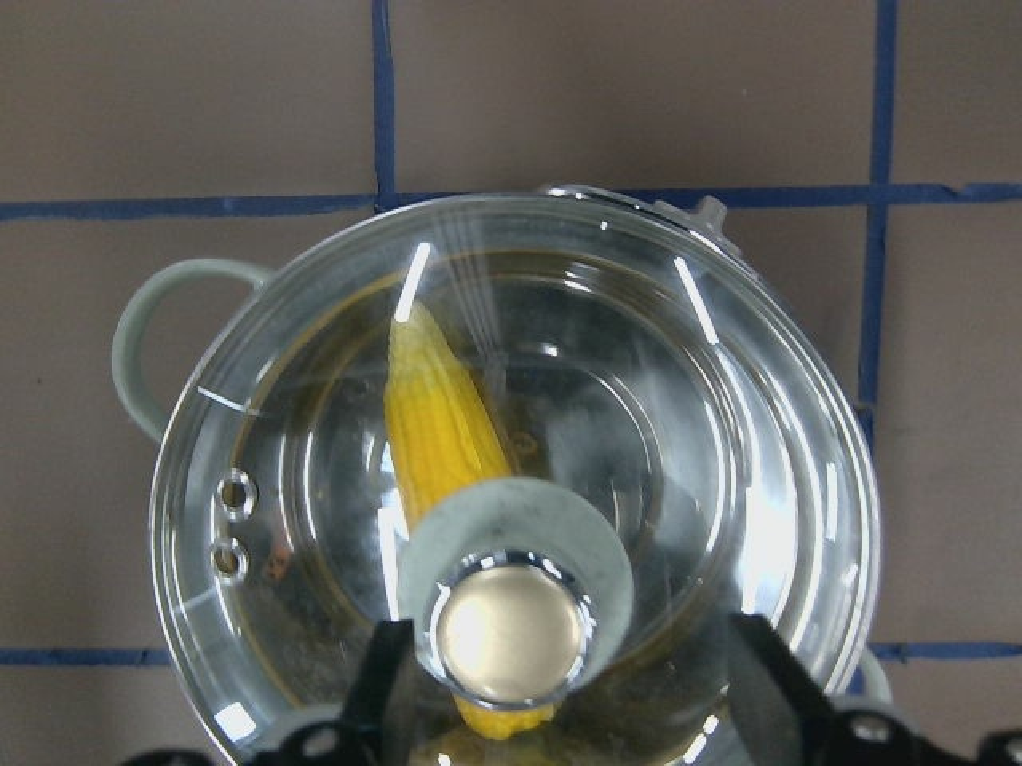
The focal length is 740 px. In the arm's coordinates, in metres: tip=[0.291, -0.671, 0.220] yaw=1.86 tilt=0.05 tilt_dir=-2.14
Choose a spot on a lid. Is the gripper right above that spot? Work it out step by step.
Lid: at (551, 386)
Where the gripper would land: (566, 609)
Offset right in the picture: about -0.001 m
Offset up in the picture: about 0.047 m
Picture right, in the arm's axes = (cos(yaw), sin(yaw)) = (cos(1.86), sin(1.86)) = (-0.285, 0.958)
Picture up, in the arm's axes = (-sin(yaw), cos(yaw)) = (-0.958, -0.285)
Move = offset right * picture right + offset up * picture up = -0.001 * (-0.285, 0.958) + 0.047 * (-0.958, -0.285) = (-0.045, -0.014) m
Goal = tip + move = (0.291, -0.671) + (-0.045, -0.014) = (0.246, -0.685) m
Length of the move = sqrt((-0.045)^2 + (-0.014)^2) = 0.047 m
Lined up (within 0.02 m)? 0.047 >= 0.02, so no
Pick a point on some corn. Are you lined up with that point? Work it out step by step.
Corn: at (444, 442)
Where the gripper would land: (566, 609)
Offset right in the picture: about -0.044 m
Offset up in the picture: about 0.029 m
Picture right, in the arm's axes = (cos(yaw), sin(yaw)) = (cos(1.86), sin(1.86)) = (-0.285, 0.958)
Picture up, in the arm's axes = (-sin(yaw), cos(yaw)) = (-0.958, -0.285)
Move = offset right * picture right + offset up * picture up = -0.044 * (-0.285, 0.958) + 0.029 * (-0.958, -0.285) = (-0.015, -0.050) m
Goal = tip + move = (0.291, -0.671) + (-0.015, -0.050) = (0.276, -0.721) m
Length of the move = sqrt((-0.015)^2 + (-0.050)^2) = 0.052 m
Lined up (within 0.02 m)? 0.052 >= 0.02, so no
